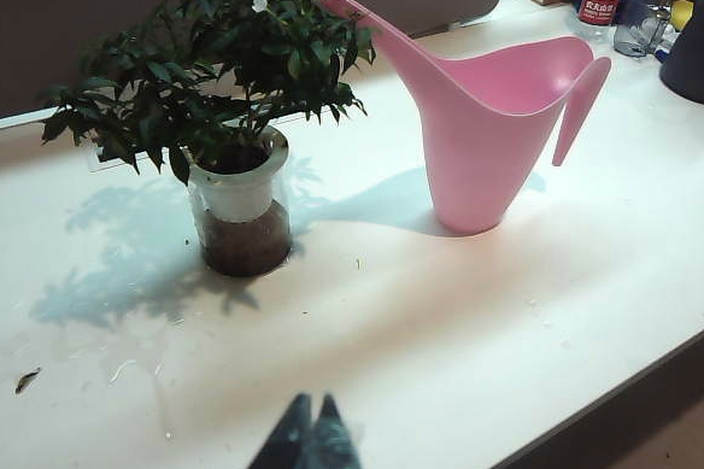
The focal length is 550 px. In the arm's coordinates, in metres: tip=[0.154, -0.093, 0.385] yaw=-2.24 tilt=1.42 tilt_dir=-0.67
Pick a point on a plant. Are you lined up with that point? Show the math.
Plant: pixel (213, 76)
Where the gripper would land if it went straight down: below the image
Offset right in the image ≈ -0.118 m
Offset up in the image ≈ 0.354 m
Image right, in the arm's axes = (cos(yaw), sin(yaw)) = (cos(-2.24), sin(-2.24)) = (-0.620, -0.784)
Image up, in the arm's axes = (-sin(yaw), cos(yaw)) = (0.784, -0.620)
Move = offset right × image right + offset up × image up = -0.118 × (-0.620, -0.784) + 0.354 × (0.784, -0.620) = (0.351, -0.127) m
Target = tip + move = (0.154, -0.093) + (0.351, -0.127) = (0.505, -0.220) m
Length of the move = √(0.351² + (-0.127)²) = 0.373 m
Lined up (within 0.02 m)? 0.373 ≥ 0.02, so no
